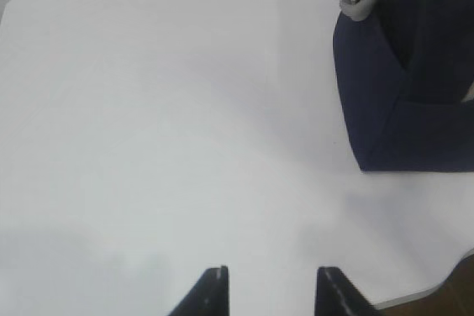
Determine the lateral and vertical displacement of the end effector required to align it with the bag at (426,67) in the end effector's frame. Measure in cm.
Lining the jaws up with the bag requires a translation of 12.0 centimetres to the right and 4.4 centimetres up.
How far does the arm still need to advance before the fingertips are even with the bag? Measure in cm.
The forward distance from the fingertips along the gripper's pointing direction to the bag is 22.9 centimetres.
